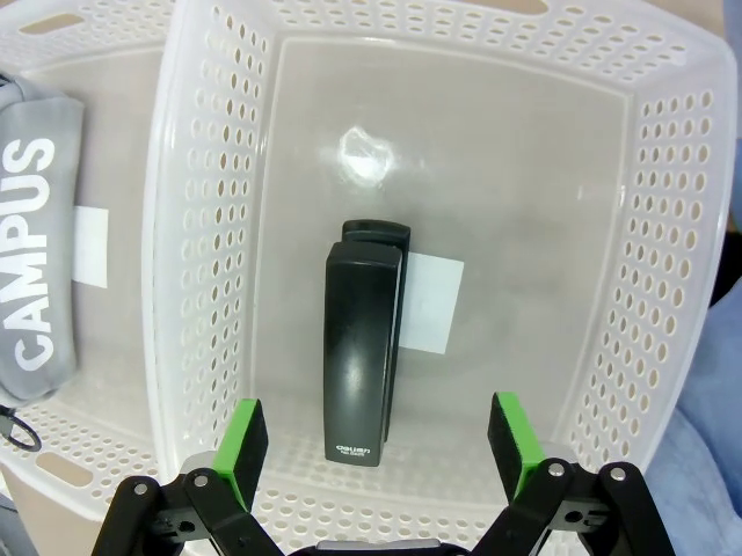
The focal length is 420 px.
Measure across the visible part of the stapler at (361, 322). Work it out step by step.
Physical span ≈ 11.9 cm
Edge pixels: (348, 463), (371, 220)
Apparent span = √((371 - 348)² + (463 - 220)²) = 244 px
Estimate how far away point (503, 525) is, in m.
0.076
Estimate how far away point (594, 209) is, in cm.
19.0
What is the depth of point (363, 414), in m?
0.185
